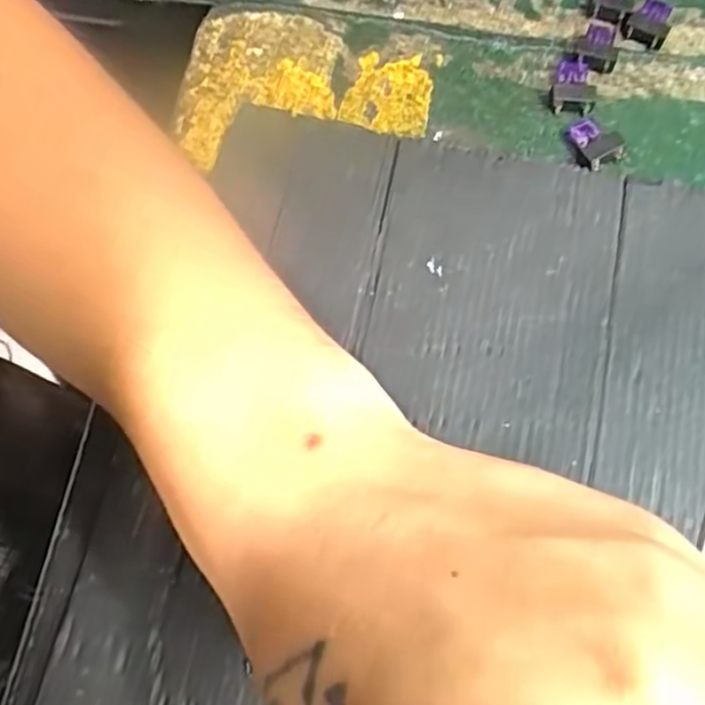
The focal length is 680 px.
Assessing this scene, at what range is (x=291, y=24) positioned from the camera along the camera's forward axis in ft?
0.877

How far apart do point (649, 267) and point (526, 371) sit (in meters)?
0.057

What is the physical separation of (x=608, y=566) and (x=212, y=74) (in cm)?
22.8

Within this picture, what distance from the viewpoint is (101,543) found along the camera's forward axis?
20.8 cm

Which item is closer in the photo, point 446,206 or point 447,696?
point 447,696

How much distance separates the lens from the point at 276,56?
26.5 centimetres

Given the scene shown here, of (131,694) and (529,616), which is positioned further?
(131,694)

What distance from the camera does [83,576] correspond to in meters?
0.204

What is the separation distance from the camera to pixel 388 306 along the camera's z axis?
0.230m

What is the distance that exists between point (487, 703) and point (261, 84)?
22.9 cm

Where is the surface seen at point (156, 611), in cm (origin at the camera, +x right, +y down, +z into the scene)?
(-5.8, 7.6, 20.1)

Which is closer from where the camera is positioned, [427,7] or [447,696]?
[447,696]

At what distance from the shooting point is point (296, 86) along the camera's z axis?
0.860 feet

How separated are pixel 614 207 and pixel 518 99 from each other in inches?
2.29

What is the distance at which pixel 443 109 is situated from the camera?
0.259 metres

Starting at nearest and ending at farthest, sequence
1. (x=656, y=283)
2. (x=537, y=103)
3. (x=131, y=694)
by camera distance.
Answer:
(x=131, y=694)
(x=656, y=283)
(x=537, y=103)

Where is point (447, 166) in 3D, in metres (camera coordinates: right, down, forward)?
(0.035, -0.068, 0.248)

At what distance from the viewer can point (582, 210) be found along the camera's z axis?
0.238 meters

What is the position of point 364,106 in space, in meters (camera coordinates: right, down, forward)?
(0.005, -0.094, 0.260)

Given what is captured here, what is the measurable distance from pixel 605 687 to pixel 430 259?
157 mm

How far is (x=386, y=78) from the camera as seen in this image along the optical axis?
10.29 inches

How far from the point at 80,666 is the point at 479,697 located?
0.142 metres

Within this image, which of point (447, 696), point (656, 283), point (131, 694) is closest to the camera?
point (447, 696)
